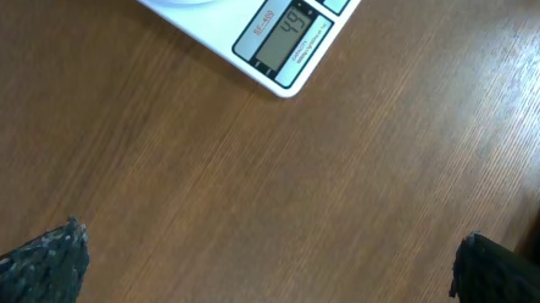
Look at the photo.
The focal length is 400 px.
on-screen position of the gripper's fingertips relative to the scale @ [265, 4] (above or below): Below.
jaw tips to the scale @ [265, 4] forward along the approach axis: 250 millimetres.
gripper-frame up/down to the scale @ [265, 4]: Up: 11 millimetres.
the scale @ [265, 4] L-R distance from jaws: Left: 10 millimetres.
